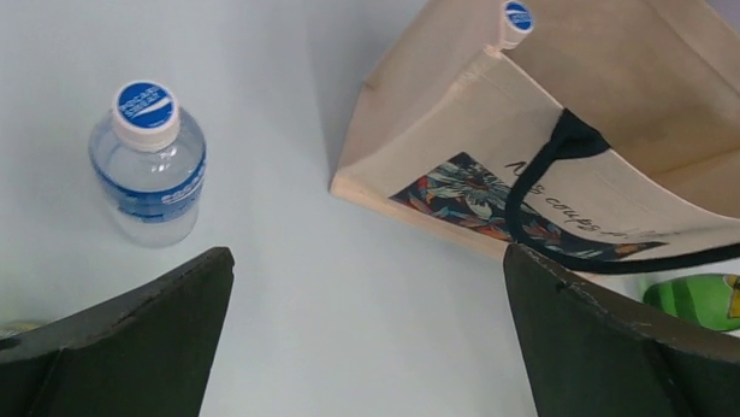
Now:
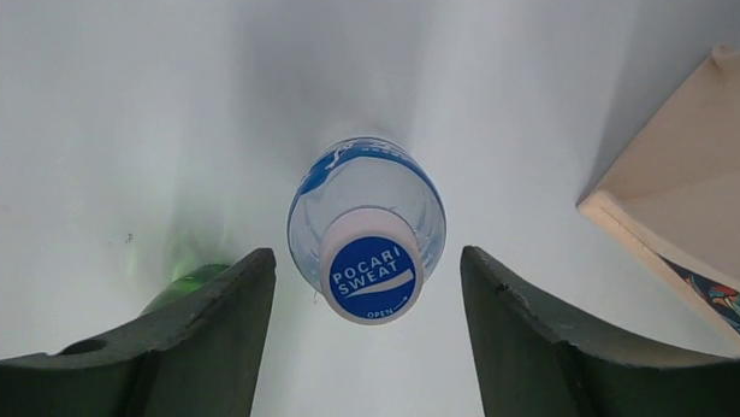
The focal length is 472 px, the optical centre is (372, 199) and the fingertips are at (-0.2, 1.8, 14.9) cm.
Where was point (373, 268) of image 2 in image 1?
[143, 99]
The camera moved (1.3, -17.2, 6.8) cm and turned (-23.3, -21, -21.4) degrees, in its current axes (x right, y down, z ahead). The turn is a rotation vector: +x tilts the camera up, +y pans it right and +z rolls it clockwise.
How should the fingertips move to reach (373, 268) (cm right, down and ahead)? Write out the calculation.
Same point in image 1: (143, 99)
Lens distortion: small
Without the rotation = (143, 99) rotated by (23.3, 21, 21.4) degrees = (399, -169)
Shift in y = -169 − 268 = -437 px
Pixels from centre = -169 − 199 = -368 px
Depth = (focal length × move down − pixels from centre × move ahead) ÷ shift = (472 × (-17.2) − (-368) × 6.8) ÷ (-437) = (-8118.4 − (-2502.4)) ÷ (-437) = -5616 ÷ (-437) = 12.9 cm
Right of the camera = (x − centre x) × depth ÷ focal length = (373 − 372) × 12.9 ÷ 472 = 0.0 cm
Down from the camera = (y − centre y) × depth ÷ focal length = (268 − 199) × 12.9 ÷ 472 = 1.9 cm
From the fingertips = (right, down, depth) − fingertips = (0.0, 1.9, 12.9) − (-0.2, 1.8, 14.9) = (0.2, 0.1, -2.0) cm
Between the fingers? maybe
